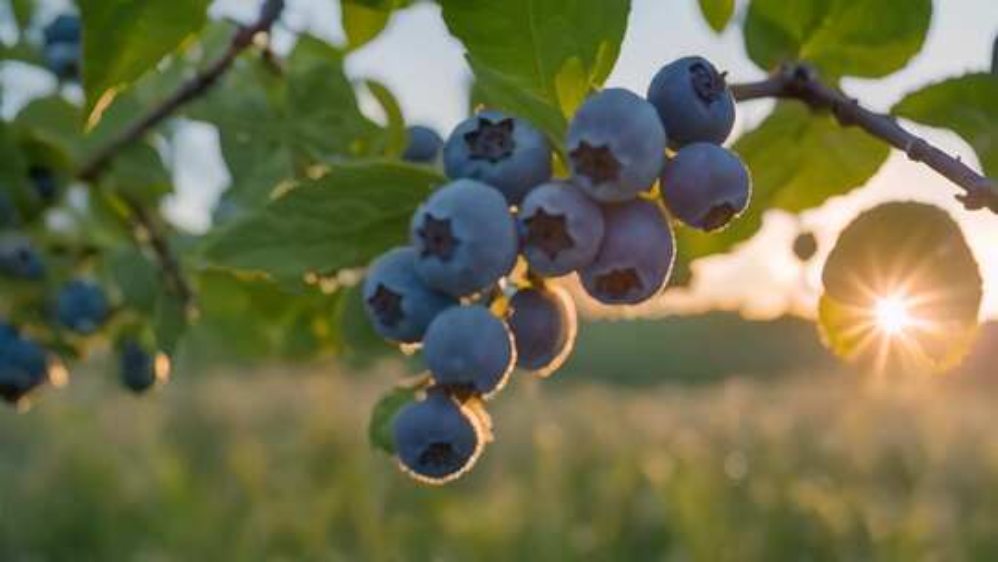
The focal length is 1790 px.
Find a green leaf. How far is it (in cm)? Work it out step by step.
Pixel: (328, 222)
Opposite edges: (211, 261), (442, 180)
Span in pixels = √((442 - 211)² + (261 - 180)²) = 245 px
True span ≈ 3.3 cm
Depth = focal length · true span / span in pixels = 1790 · 3.3 / 245 = 24.1 cm
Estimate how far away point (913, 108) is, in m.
0.270
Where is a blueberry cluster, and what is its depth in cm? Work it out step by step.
Pixel: (540, 243)
Opposite edges: (396, 416), (721, 76)
Span in pixels = √((721 - 396)² + (416 - 76)²) = 470 px
True span ≈ 5.9 cm
Depth = focal length · true span / span in pixels = 1790 · 5.9 / 470 = 22.5 cm
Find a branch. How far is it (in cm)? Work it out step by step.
Pixel: (873, 124)
Opposite edges: (738, 84), (997, 193)
Span in pixels = √((997 - 738)² + (193 - 84)²) = 281 px
True span ≈ 4.0 cm
Depth = focal length · true span / span in pixels = 1790 · 4.0 / 281 = 25.5 cm
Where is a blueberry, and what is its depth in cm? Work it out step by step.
Pixel: (464, 237)
Opposite edges: (453, 294), (474, 180)
Span in pixels = √((474 - 453)² + (294 - 180)²) = 116 px
True span ≈ 1.4 cm
Depth = focal length · true span / span in pixels = 1790 · 1.4 / 116 = 21.6 cm
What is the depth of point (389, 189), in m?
0.240
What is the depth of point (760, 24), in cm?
28.0
